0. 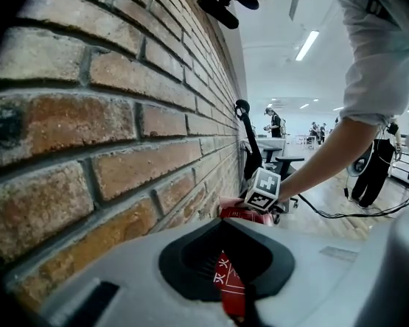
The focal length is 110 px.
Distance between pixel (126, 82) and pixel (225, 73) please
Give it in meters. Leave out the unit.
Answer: 0.86
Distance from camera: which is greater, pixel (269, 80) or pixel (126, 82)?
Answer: pixel (269, 80)
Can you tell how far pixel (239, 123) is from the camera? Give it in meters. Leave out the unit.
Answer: 1.36
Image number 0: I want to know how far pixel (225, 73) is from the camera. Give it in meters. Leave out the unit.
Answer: 0.69
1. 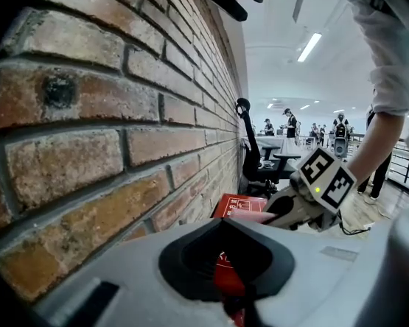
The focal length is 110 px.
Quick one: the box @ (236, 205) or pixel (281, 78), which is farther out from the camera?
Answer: pixel (281, 78)
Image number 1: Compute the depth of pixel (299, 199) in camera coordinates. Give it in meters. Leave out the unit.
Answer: 0.15
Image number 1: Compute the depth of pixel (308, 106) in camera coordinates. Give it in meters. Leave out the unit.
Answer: 3.17
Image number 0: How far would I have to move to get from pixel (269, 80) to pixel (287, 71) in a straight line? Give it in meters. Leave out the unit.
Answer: 0.69
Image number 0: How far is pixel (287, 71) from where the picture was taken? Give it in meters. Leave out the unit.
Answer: 2.33
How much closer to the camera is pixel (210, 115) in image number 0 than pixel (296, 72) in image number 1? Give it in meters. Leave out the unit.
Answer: 1.85
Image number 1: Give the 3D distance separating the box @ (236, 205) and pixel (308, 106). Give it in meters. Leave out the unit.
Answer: 5.64
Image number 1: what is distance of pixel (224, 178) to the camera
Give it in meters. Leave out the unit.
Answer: 0.61
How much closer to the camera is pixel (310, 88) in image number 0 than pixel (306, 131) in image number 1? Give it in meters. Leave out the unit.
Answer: 1.44
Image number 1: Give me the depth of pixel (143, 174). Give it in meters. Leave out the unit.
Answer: 0.14
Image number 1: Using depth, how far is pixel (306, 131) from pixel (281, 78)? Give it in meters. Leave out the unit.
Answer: 2.87
